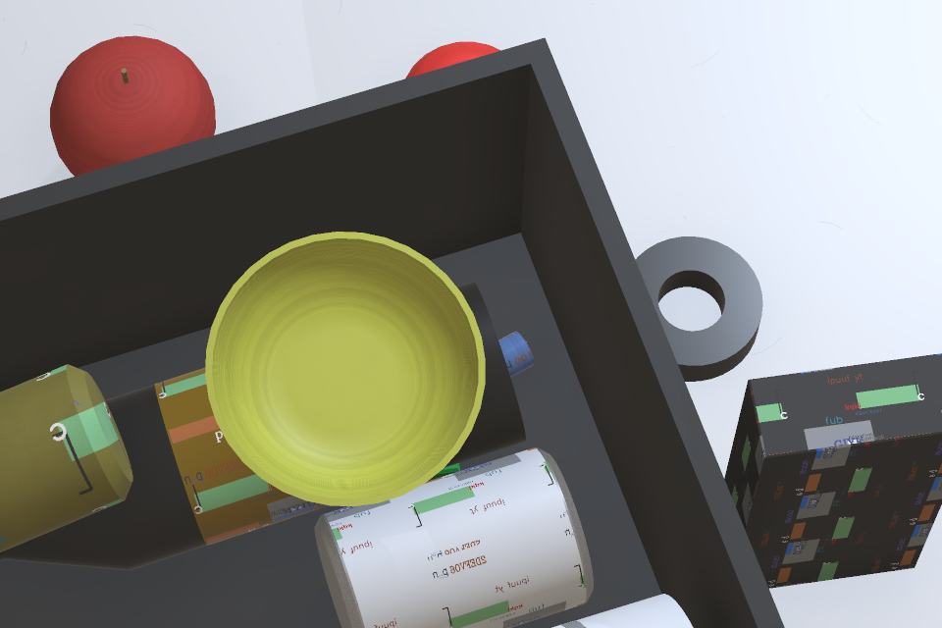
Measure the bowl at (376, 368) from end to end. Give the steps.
Actual span ~ 11.9 cm
Edge pixels: (205, 368), (485, 368)
Apparent span = 485 - 205 = 280 px
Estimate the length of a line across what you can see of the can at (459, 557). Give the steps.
Actual span ~ 11.7 cm
Edge pixels: (331, 598), (579, 519)
Apparent span = sqrt((579 - 331)**2 + (598 - 519)**2) = 260 px
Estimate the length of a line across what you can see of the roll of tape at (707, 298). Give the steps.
Actual span ~ 6.8 cm
Edge pixels: (683, 236), (735, 366)
Apparent span = sqrt((735 - 683)**2 + (366 - 236)**2) = 140 px
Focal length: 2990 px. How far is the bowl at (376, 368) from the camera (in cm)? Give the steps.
Depth = focal length * actual span / apparent span = 2990 * 11.9 / 280 = 127.1 cm
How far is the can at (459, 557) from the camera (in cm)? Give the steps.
Depth = focal length * actual span / apparent span = 2990 * 11.7 / 260 = 134.6 cm
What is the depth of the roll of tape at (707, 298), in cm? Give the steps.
Depth = focal length * actual span / apparent span = 2990 * 6.8 / 140 = 145.2 cm
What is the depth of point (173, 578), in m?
1.380
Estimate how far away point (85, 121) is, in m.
1.408
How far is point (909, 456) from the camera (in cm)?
125.3
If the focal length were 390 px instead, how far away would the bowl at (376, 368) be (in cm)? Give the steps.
Depth = focal length * actual span / apparent span = 390 * 11.9 / 280 = 16.6 cm
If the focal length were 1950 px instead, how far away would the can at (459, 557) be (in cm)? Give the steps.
Depth = focal length * actual span / apparent span = 1950 * 11.7 / 260 = 87.8 cm
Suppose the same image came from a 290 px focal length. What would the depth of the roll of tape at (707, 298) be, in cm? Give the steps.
Depth = focal length * actual span / apparent span = 290 * 6.8 / 140 = 14.1 cm
